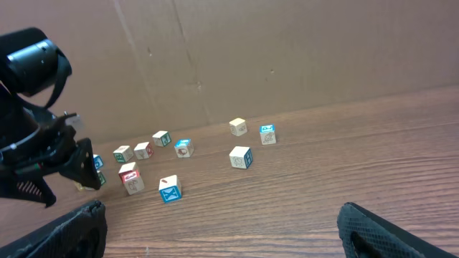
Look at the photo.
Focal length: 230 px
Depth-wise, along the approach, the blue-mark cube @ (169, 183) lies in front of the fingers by 250 mm.
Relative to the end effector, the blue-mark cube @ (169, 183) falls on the left.
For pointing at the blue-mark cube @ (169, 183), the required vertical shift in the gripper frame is down.
